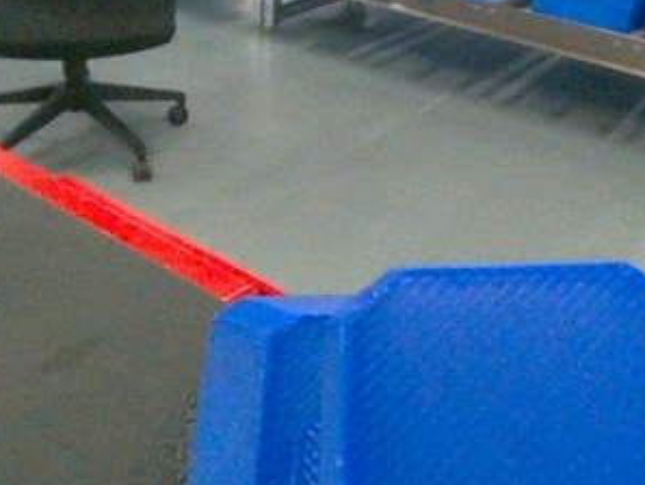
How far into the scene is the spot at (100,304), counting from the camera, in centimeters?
Looks like 59.0 cm.
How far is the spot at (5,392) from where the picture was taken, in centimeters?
It's about 51.3 cm away.
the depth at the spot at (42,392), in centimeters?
I'd say 51.4 cm.
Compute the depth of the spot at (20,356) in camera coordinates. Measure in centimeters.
Somewhere near 54.0 cm.
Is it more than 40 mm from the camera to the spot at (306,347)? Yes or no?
Yes
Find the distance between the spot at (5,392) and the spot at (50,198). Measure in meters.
Just about 0.233 m.
